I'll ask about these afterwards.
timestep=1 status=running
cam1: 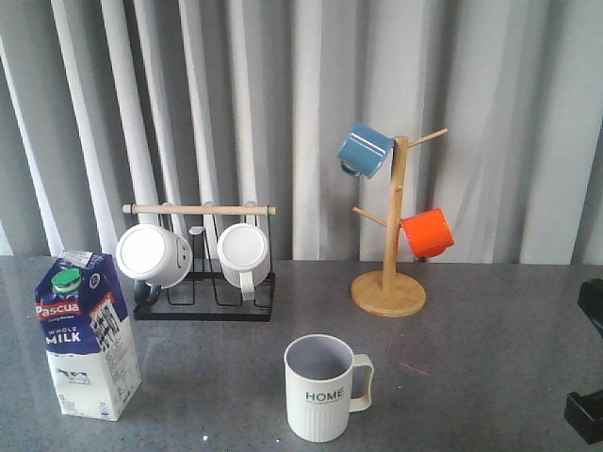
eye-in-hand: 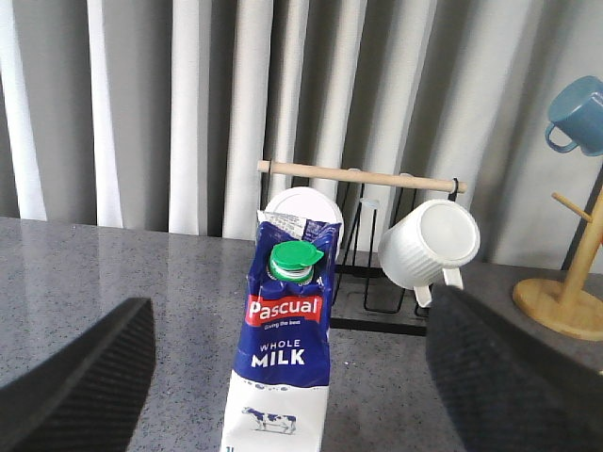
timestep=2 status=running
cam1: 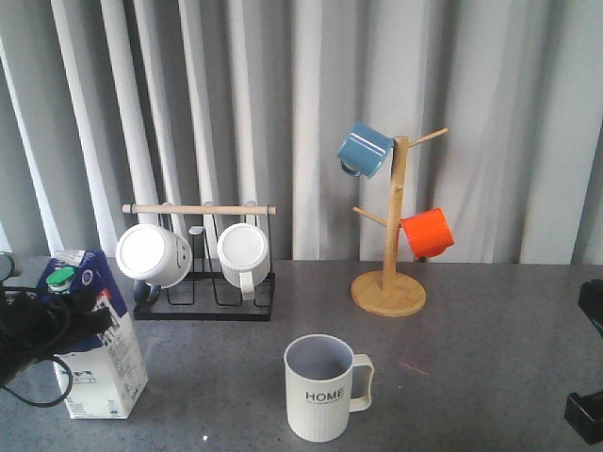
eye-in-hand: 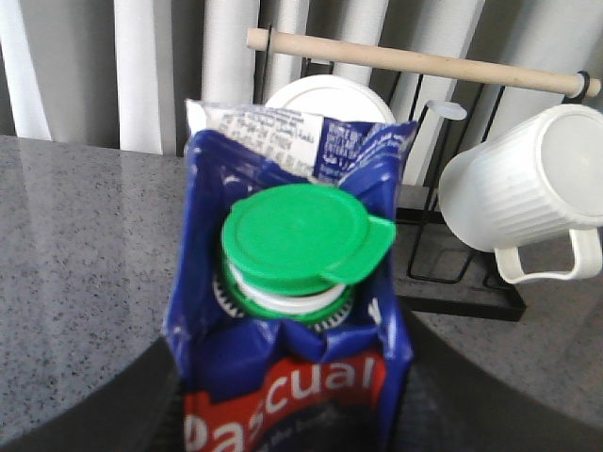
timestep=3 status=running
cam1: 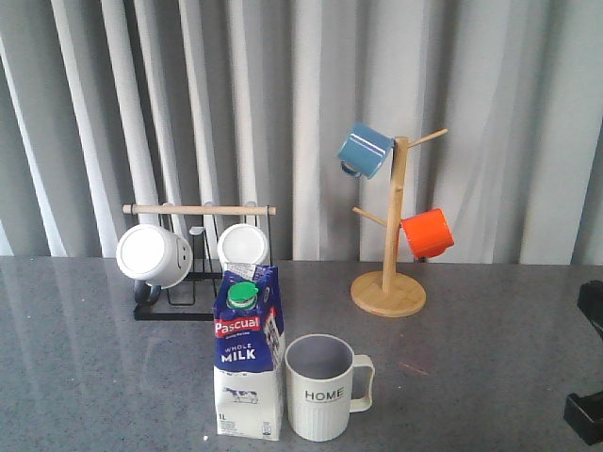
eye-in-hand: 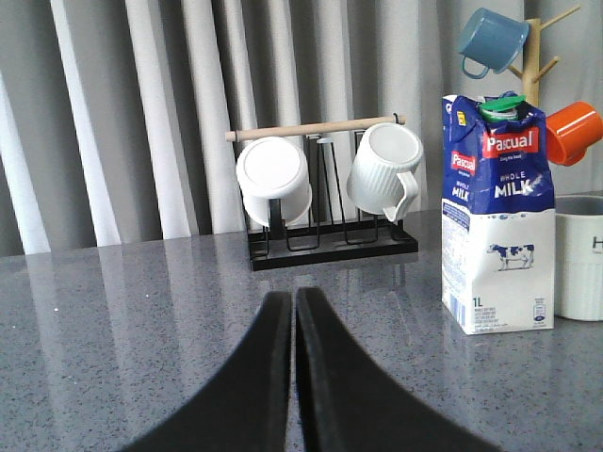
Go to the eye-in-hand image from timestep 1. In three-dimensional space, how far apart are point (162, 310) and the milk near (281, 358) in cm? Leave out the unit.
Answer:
27.8
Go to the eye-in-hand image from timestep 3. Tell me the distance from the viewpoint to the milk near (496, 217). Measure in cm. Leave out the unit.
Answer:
36.8
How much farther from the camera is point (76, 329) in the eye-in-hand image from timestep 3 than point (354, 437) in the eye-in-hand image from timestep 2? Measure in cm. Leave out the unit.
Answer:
38.0
